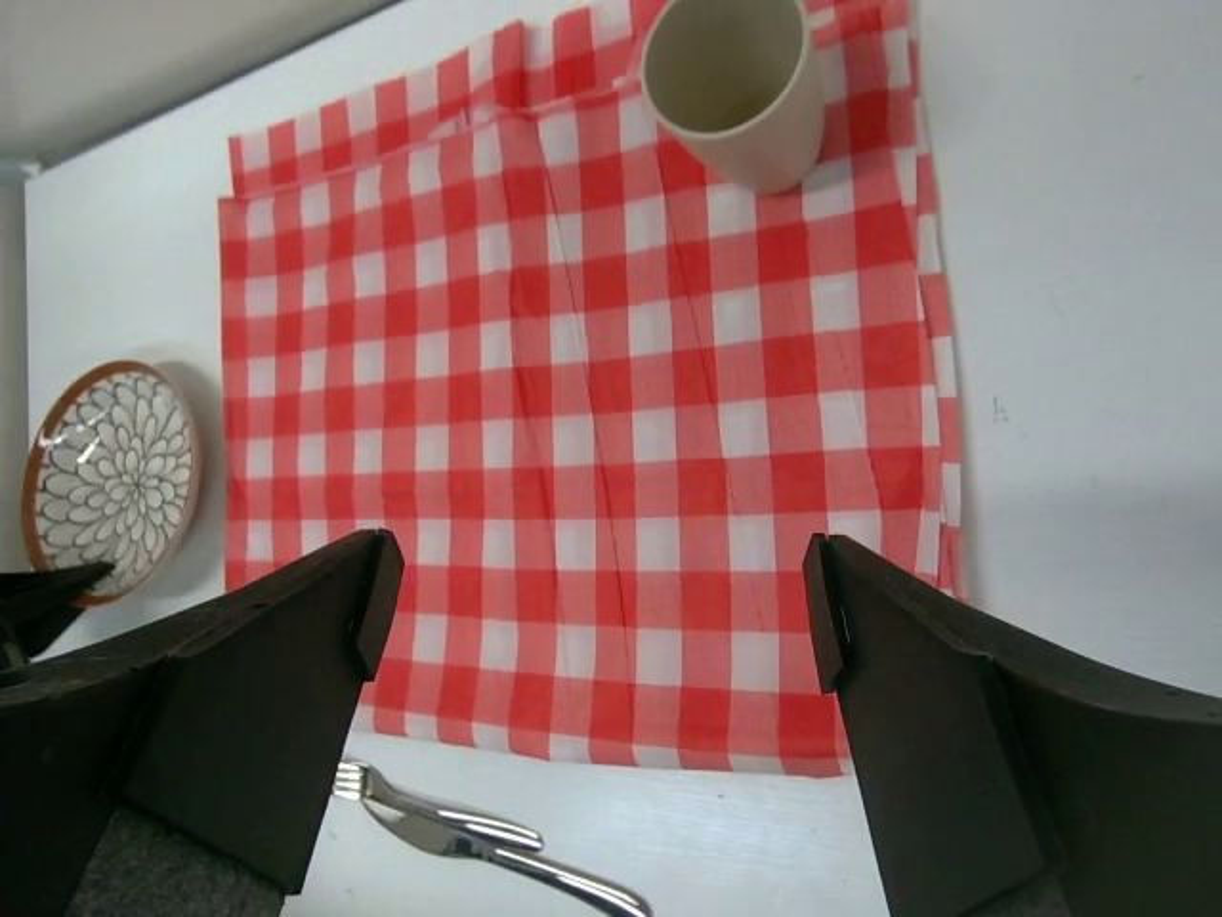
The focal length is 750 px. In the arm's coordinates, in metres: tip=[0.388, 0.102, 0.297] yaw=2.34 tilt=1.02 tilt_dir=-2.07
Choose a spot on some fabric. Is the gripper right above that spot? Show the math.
Fabric: pixel (524, 344)
Where the gripper would land: (853, 526)
Offset right in the picture: about -0.201 m
Offset up in the picture: about 0.114 m
Picture right, in the arm's axes = (cos(yaw), sin(yaw)) = (cos(2.34), sin(2.34)) = (-0.696, 0.718)
Picture up, in the arm's axes = (-sin(yaw), cos(yaw)) = (-0.718, -0.696)
Move = offset right * picture right + offset up * picture up = -0.201 * (-0.696, 0.718) + 0.114 * (-0.718, -0.696) = (0.058, -0.224) m
Goal = tip + move = (0.388, 0.102) + (0.058, -0.224) = (0.446, -0.122) m
Distance to move = sqrt(0.058^2 + (-0.224)^2) = 0.231 m
Lined up (within 0.02 m)? 0.231 >= 0.02, so no
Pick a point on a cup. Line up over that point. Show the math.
Cup: pixel (732, 85)
Where the gripper would land: (853, 526)
Offset right in the picture: about -0.048 m
Offset up in the picture: about 0.230 m
Picture right, in the arm's axes = (cos(yaw), sin(yaw)) = (cos(2.34), sin(2.34)) = (-0.696, 0.718)
Picture up, in the arm's axes = (-sin(yaw), cos(yaw)) = (-0.718, -0.696)
Move = offset right * picture right + offset up * picture up = -0.048 * (-0.696, 0.718) + 0.230 * (-0.718, -0.696) = (-0.132, -0.195) m
Goal = tip + move = (0.388, 0.102) + (-0.132, -0.195) = (0.256, -0.093) m
Distance to move = sqrt((-0.132)^2 + (-0.195)^2) = 0.235 m
Lined up to begin with (within 0.02 m)? 0.235 >= 0.02, so no
